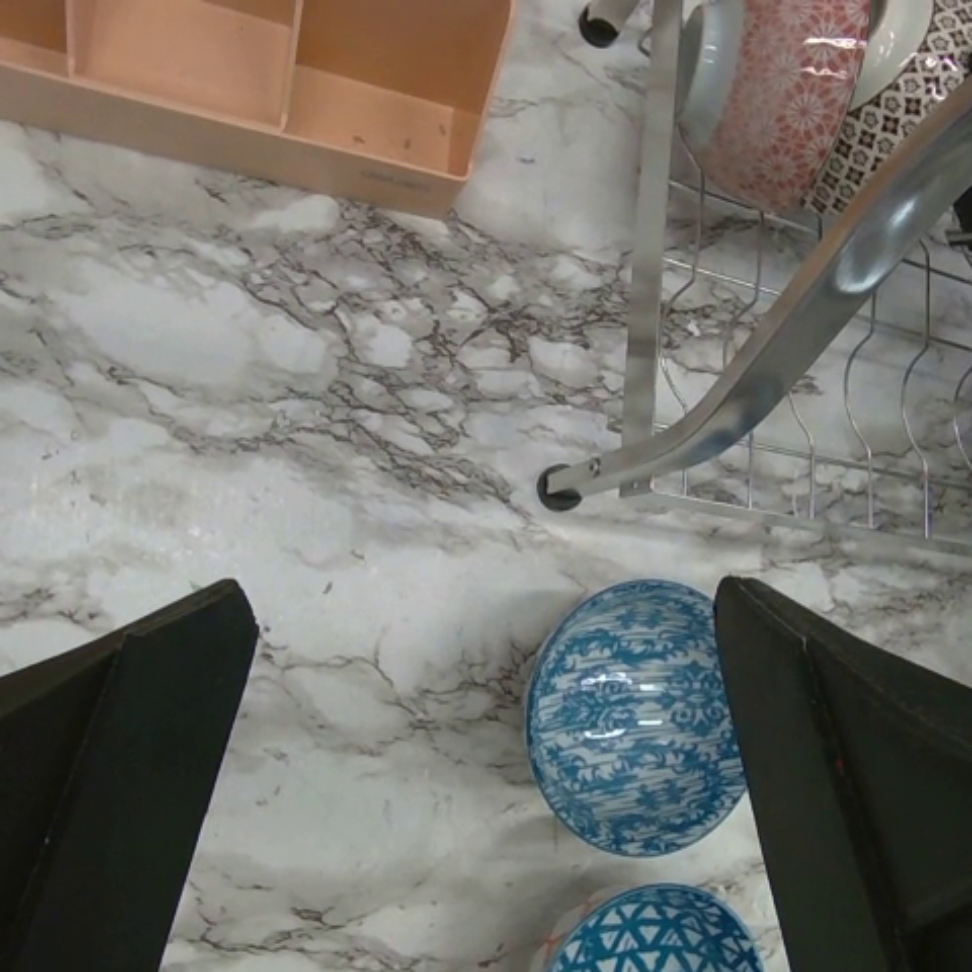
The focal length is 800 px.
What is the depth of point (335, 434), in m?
0.37
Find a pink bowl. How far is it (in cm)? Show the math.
Position in the image: (768, 65)
Edges: (679, 106), (849, 106)
Size in pixels = 849 - 679 = 170 px
True size ≈ 7.3 cm
Distance = focal length * true size / size in pixels = 800 * 7.3 / 170 = 34.4 cm
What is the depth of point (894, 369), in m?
0.49
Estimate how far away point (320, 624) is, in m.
0.36
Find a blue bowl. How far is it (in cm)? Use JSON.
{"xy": [632, 750], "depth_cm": 38.8}
